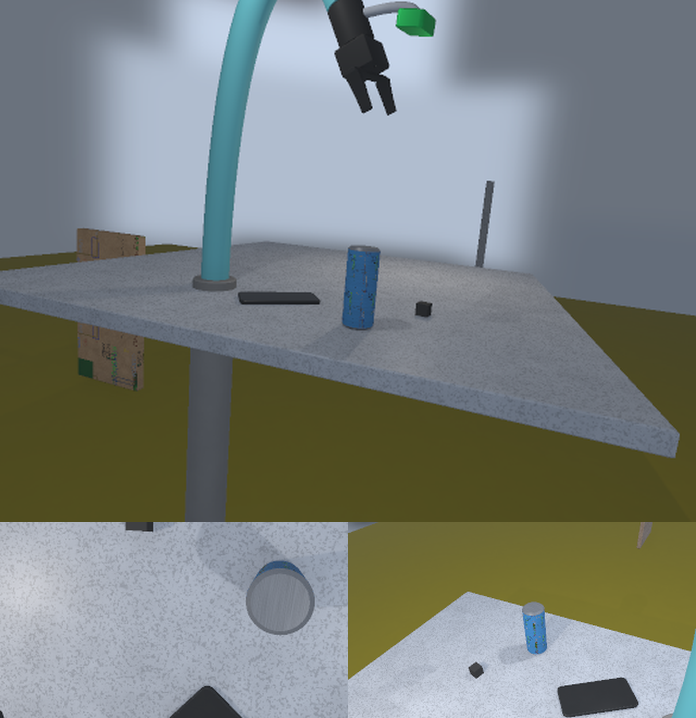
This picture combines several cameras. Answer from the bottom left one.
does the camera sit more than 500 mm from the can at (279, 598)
Nope.
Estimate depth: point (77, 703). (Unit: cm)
53.1 cm.
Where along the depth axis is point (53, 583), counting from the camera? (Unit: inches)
20.0 in.
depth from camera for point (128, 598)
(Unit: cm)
48.8 cm.
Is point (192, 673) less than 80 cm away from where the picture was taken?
Yep.
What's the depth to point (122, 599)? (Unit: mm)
490 mm.
